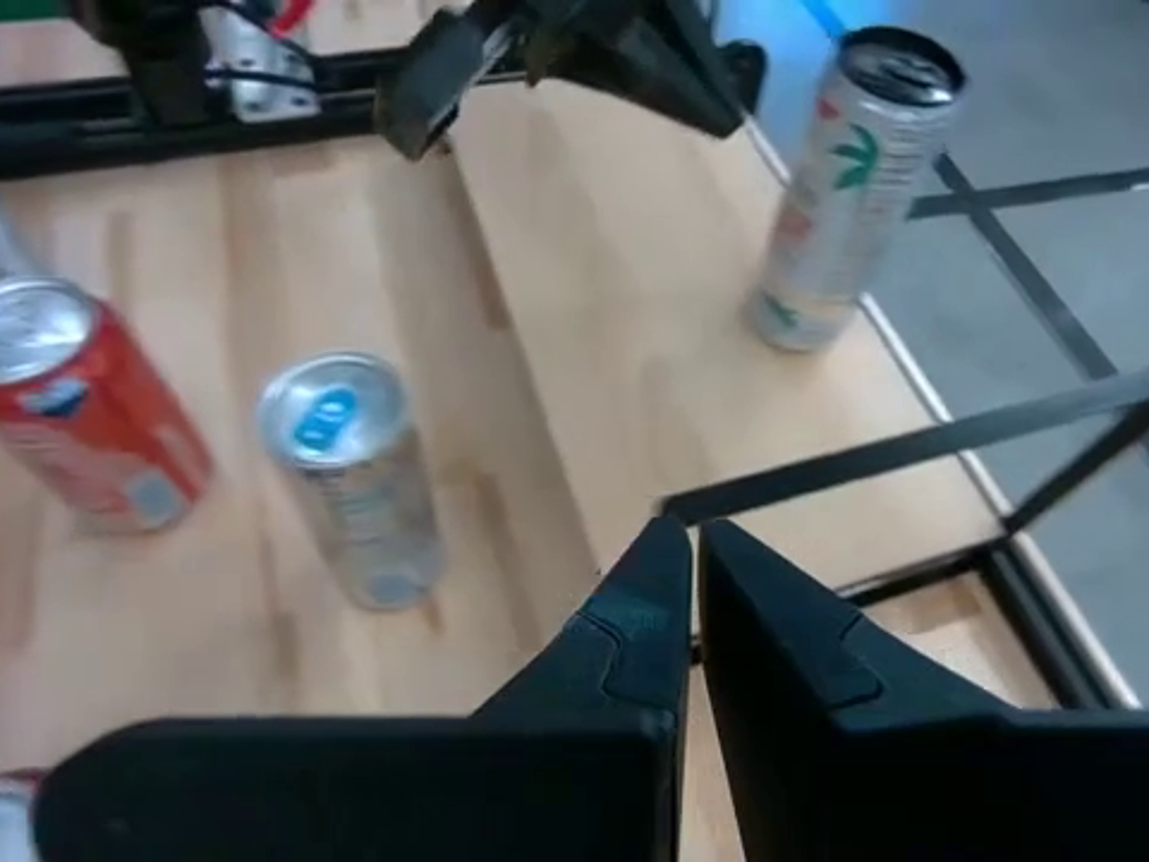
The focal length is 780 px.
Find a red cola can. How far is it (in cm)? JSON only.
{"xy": [51, 374], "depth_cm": 28.8}
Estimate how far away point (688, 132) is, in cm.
52.8
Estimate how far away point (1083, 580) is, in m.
1.369
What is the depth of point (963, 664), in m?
0.384
